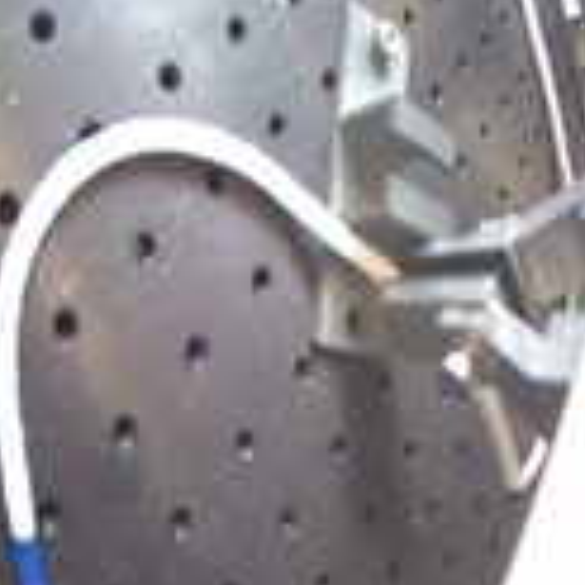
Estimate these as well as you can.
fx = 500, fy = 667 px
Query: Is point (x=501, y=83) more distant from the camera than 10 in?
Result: No
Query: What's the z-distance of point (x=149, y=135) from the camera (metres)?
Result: 0.113 m
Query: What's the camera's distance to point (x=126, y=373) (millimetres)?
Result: 115 mm
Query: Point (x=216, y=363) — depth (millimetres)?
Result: 129 mm
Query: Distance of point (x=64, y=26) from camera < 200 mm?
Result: Yes
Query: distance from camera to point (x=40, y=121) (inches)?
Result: 4.0 in
